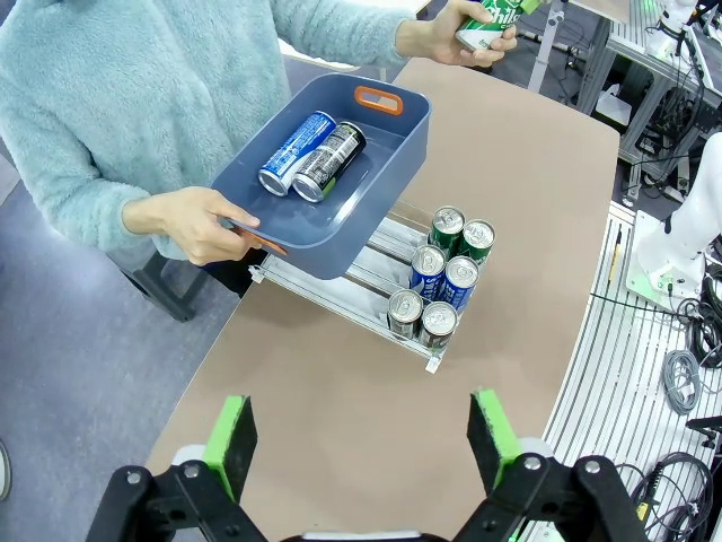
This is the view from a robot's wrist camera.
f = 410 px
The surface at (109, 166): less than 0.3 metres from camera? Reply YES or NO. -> NO
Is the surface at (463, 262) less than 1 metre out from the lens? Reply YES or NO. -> YES
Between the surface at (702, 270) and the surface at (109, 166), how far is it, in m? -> The segment joining the surface at (109, 166) and the surface at (702, 270) has a length of 1.244 metres.
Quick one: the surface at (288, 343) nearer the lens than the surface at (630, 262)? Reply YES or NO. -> YES
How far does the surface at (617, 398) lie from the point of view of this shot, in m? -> The camera sees the surface at (617, 398) at a depth of 0.740 metres.
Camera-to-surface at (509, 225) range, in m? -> The estimated depth of the surface at (509, 225) from the camera is 0.771 metres.
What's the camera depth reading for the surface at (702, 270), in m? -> Measured from the camera, the surface at (702, 270) is 0.753 metres away.
